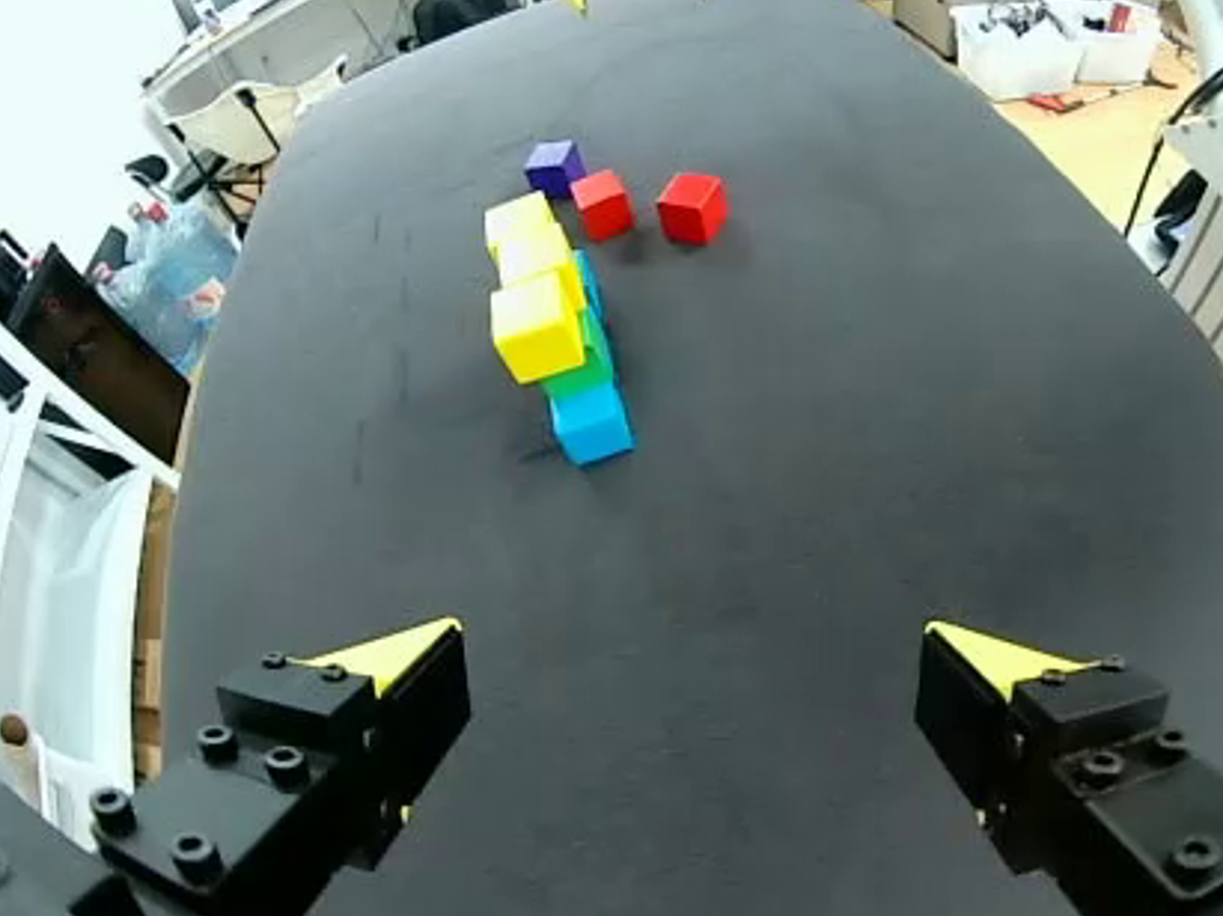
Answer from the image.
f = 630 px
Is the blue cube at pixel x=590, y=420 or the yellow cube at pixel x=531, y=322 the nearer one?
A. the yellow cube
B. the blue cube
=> A
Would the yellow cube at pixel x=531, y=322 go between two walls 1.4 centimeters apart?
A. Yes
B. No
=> B
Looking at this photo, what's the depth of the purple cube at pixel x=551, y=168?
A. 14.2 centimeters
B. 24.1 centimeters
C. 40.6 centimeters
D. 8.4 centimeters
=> C
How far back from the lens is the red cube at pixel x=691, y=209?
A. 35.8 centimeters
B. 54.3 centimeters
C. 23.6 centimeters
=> A
